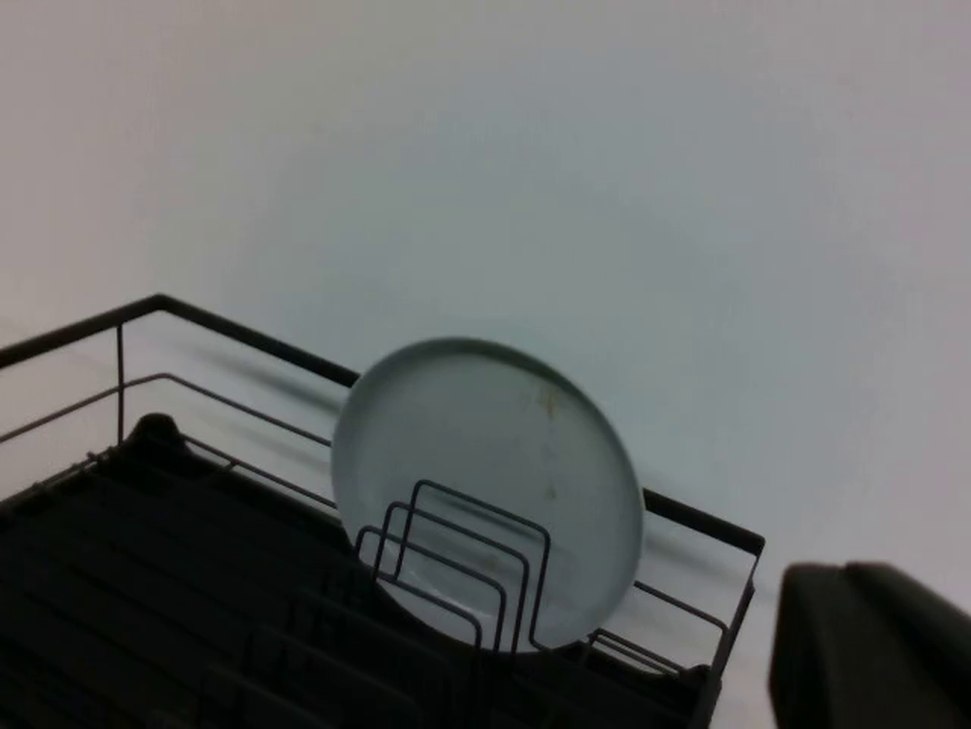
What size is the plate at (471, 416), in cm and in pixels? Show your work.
True size ≈ 19.3 cm
Edges: (385, 359), (592, 631)
Size in the image = √((592 - 385)² + (631 - 359)²) = 342 px
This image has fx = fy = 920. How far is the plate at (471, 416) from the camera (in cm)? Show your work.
Depth = focal length × true size / size in the image = 920 × 19.3 / 342 = 51.9 cm
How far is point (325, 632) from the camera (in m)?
0.524
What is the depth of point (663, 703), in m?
0.508
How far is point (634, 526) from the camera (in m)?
0.497
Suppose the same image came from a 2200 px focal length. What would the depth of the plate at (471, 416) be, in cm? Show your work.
Depth = focal length × true size / size in the image = 2200 × 19.3 / 342 = 124.2 cm
